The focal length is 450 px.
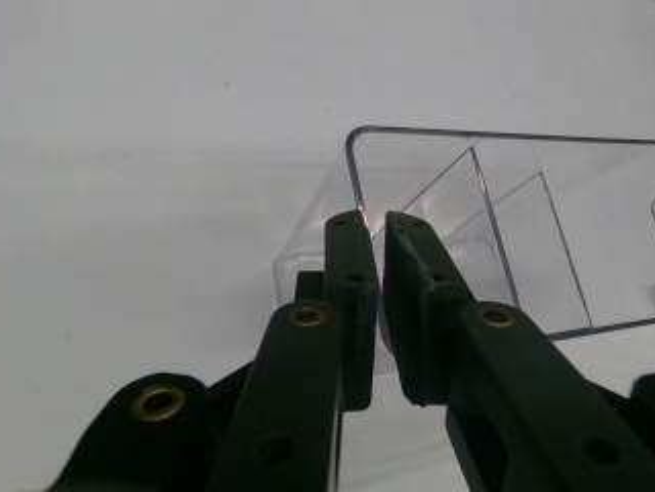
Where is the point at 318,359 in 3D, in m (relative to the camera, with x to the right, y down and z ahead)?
(-0.001, 0.016, 0.064)

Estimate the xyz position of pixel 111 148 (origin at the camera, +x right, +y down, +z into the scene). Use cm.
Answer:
(-9.6, -4.3, 20.0)

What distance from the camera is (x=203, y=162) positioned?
21.0 centimetres

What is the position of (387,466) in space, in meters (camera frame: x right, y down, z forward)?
(0.026, 0.094, 0.188)

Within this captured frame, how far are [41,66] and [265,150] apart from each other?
105 mm

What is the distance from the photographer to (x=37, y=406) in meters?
0.160

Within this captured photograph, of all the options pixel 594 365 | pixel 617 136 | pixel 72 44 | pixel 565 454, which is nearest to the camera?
pixel 565 454

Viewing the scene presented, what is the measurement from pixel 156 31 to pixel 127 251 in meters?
0.117

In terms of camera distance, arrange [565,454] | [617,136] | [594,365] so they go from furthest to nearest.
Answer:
[617,136] > [594,365] > [565,454]

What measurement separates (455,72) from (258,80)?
0.421ft

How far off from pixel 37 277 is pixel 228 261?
0.072 meters

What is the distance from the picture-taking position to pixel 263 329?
193mm

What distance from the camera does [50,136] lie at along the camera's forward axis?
0.194 metres

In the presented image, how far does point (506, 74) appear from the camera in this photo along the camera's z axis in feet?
0.966

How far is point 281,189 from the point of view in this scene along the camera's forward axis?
0.217 metres

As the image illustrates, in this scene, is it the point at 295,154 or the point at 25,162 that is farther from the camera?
the point at 295,154

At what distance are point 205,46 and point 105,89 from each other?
56 millimetres

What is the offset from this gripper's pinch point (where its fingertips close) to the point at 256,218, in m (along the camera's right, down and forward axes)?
(-0.047, -0.015, 0.098)

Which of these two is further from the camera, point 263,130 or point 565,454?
point 263,130

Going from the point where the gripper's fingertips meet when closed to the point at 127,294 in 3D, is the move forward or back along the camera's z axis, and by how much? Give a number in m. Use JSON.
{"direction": "forward", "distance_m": 0.071}

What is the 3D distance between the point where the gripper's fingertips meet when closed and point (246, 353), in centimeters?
10.0

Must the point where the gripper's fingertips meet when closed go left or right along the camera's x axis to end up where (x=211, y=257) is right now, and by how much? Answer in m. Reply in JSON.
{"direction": "left", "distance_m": 0.065}

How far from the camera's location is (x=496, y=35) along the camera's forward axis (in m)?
0.305

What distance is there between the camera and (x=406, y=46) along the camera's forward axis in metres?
0.276

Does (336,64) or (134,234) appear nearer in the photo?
(134,234)

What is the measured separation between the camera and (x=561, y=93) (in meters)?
0.305

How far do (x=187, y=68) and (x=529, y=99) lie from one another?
0.713 feet
